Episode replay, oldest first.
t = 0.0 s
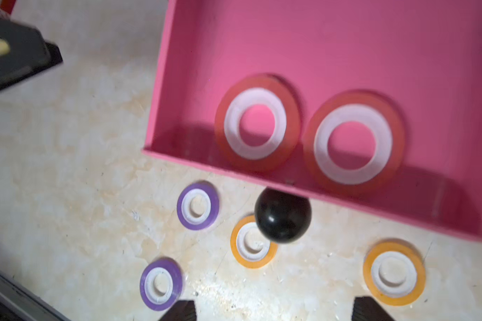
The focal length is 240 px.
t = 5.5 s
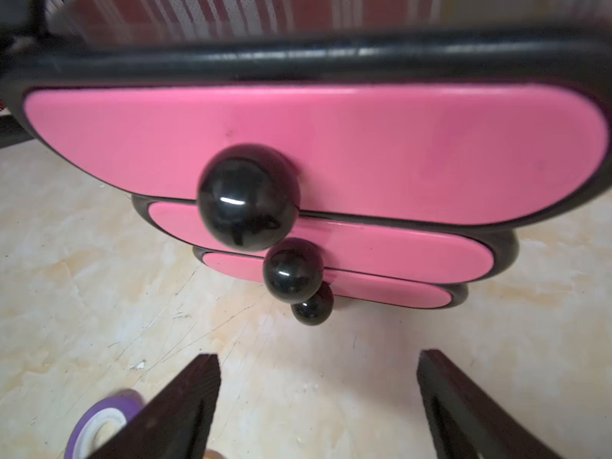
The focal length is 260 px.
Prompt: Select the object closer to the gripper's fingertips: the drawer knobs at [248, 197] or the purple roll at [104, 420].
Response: the drawer knobs

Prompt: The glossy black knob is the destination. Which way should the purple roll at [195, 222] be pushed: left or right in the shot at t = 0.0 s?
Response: right

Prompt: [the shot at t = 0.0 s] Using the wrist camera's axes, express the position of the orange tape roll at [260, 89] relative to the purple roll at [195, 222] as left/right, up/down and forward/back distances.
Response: right by 87 millimetres; up by 100 millimetres; back by 146 millimetres

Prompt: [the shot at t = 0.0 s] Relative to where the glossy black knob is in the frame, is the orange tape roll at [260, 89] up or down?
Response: up

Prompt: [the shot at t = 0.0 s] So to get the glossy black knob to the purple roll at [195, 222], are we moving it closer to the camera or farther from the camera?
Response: farther

